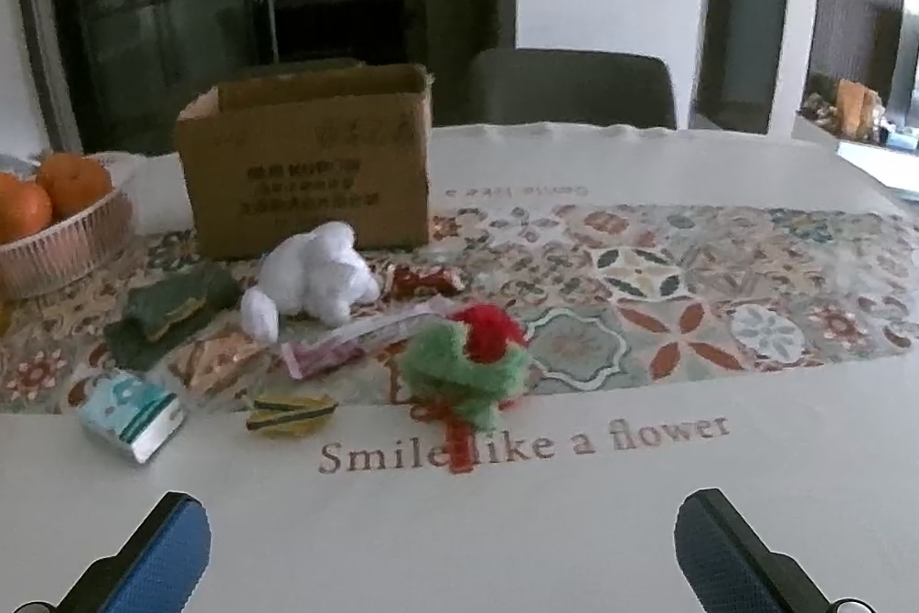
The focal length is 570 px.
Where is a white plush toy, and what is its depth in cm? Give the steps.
Location: (318, 275)
Opposite edges: (240, 309), (365, 262)
Span in pixels = √((365 - 240)² + (309 - 262)²) = 134 px
Actual span ≈ 10.3 cm
Depth = focal length × actual span / span in pixels = 570 × 10.3 / 134 = 43.8 cm
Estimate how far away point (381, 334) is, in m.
0.413
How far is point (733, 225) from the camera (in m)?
0.581
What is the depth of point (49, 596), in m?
0.251
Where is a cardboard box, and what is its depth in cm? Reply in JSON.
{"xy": [283, 155], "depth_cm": 46.9}
